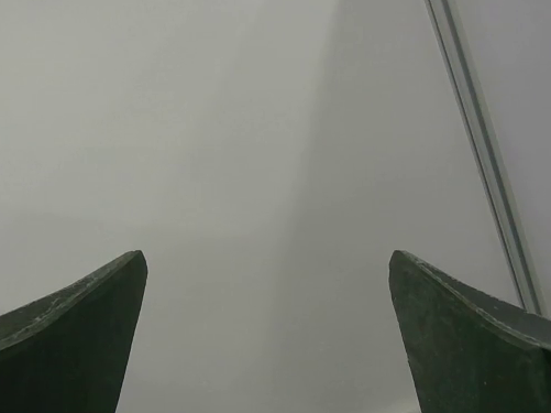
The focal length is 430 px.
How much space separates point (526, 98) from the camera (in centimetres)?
52.8

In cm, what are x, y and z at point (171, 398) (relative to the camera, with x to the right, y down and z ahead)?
(-19.2, 35.2, 79.0)

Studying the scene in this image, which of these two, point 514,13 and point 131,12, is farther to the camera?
point 131,12

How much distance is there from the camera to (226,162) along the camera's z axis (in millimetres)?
687

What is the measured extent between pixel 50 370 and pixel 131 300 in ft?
0.16

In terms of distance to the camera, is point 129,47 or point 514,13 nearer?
point 514,13

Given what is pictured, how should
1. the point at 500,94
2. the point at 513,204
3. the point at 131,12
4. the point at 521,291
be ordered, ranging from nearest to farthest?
the point at 500,94
the point at 131,12
the point at 513,204
the point at 521,291

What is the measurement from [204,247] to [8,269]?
0.34 metres

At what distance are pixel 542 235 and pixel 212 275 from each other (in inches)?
20.16

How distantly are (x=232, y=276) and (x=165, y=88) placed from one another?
12.82 inches

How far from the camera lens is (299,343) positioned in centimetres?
77.0

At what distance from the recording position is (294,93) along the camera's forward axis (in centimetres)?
66.3

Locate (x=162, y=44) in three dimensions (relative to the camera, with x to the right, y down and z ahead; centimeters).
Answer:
(-17.1, -24.4, 64.0)

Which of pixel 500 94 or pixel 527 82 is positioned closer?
pixel 527 82

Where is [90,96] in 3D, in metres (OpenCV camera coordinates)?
(-0.285, -0.170, 0.656)

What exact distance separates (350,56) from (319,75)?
2.13 inches

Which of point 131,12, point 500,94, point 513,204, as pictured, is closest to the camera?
point 500,94

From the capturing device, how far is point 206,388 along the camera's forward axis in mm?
787

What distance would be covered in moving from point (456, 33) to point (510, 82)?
123 millimetres

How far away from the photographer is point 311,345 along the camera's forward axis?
0.77 m

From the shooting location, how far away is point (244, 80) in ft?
2.15

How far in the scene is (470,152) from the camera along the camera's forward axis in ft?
2.27

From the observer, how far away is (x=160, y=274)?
731 millimetres
